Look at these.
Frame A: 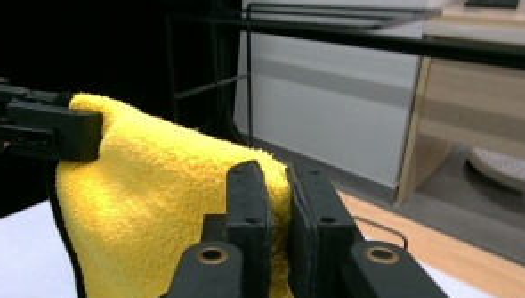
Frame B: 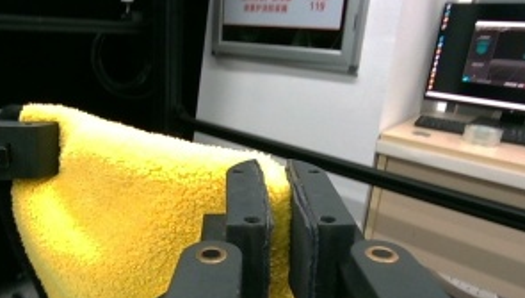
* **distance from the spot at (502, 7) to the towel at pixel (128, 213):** 1609 millimeters
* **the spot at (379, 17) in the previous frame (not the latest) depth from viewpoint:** 1396 millimeters
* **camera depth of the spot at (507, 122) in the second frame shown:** 1514 millimeters
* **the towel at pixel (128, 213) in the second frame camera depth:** 155 millimeters
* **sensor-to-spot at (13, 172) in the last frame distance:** 156 millimeters
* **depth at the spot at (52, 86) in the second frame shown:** 1244 millimeters
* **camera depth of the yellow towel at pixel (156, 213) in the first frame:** 138 millimeters
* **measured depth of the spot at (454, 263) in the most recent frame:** 1261 millimeters
